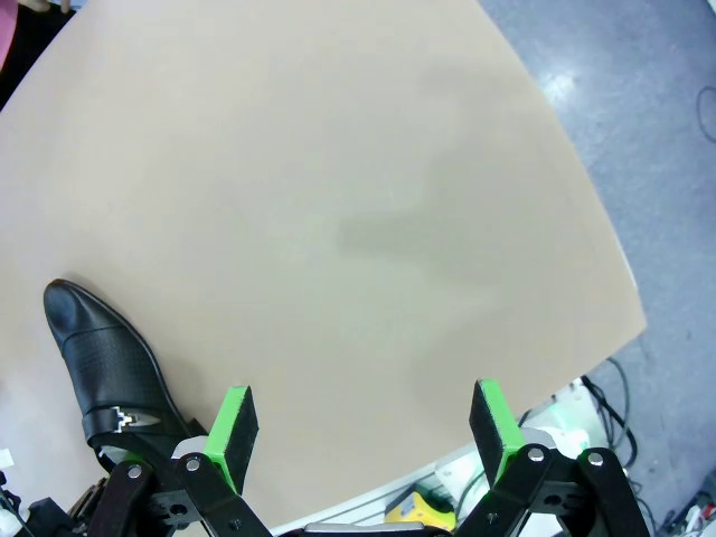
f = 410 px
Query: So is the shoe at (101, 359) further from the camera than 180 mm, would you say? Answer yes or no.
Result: yes
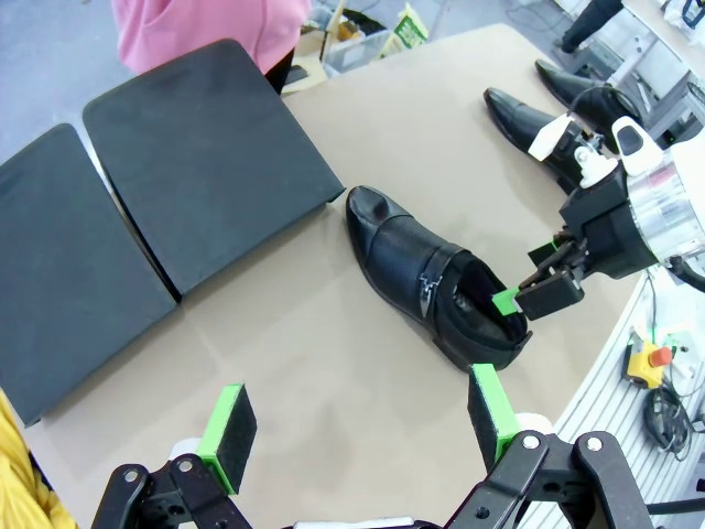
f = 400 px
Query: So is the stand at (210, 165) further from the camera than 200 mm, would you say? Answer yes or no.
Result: yes
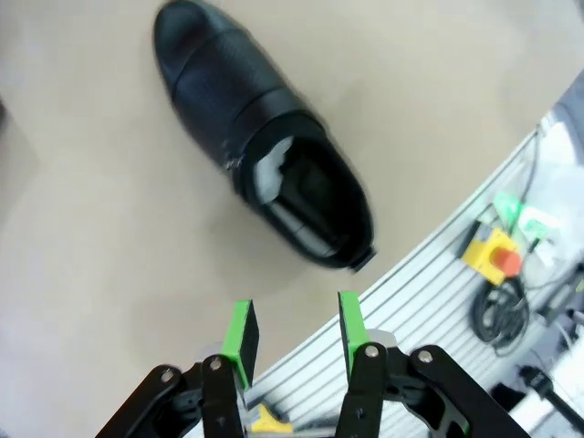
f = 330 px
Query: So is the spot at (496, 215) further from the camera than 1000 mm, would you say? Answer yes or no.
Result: no
